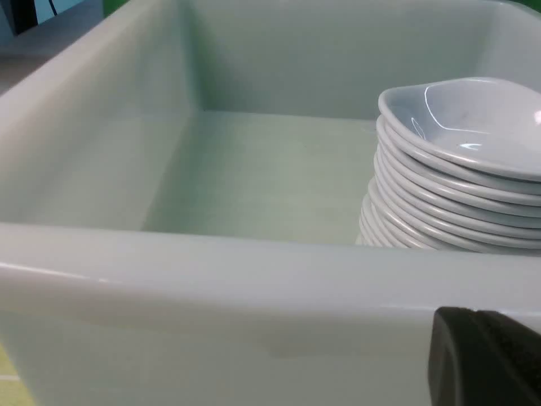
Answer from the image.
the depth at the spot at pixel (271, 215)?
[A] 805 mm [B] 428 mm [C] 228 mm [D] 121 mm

[B] 428 mm

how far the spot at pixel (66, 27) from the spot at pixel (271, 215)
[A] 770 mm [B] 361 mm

[A] 770 mm

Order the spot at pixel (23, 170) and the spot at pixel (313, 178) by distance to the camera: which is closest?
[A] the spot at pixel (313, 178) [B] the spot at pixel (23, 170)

[B] the spot at pixel (23, 170)

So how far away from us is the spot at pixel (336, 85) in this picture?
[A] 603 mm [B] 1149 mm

[A] 603 mm

